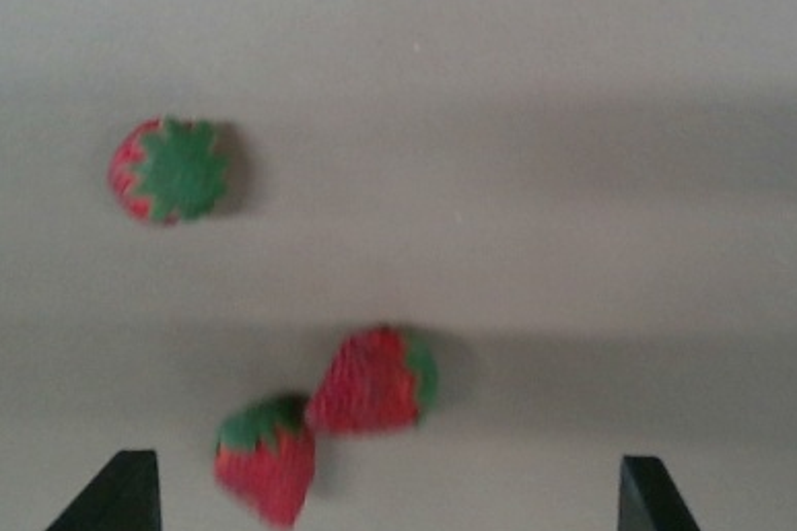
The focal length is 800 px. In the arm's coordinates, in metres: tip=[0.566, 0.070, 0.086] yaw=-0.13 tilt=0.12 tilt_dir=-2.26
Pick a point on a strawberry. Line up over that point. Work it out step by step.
Strawberry: at (377, 385)
Going straight down, the gripper lands at: (430, 313)
Gap right in the picture ~ -0.014 m
Gap up in the picture ~ -0.015 m
Picture right, in the arm's axes = (cos(yaw), sin(yaw)) = (cos(-0.13), sin(-0.13)) = (0.992, -0.130)
Picture up, in the arm's axes = (-sin(yaw), cos(yaw)) = (0.130, 0.992)
Move = gap right * picture right + gap up * picture up = -0.014 * (0.992, -0.130) + (-0.015) * (0.130, 0.992) = (-0.016, -0.013) m
Target = tip + move = (0.566, 0.070) + (-0.016, -0.013) = (0.550, 0.057) m
Length of the move = sqrt((-0.016)**2 + (-0.013)**2) = 0.021 m
Lined up before the move (within 0.02 m)? 0.021 >= 0.02, so no
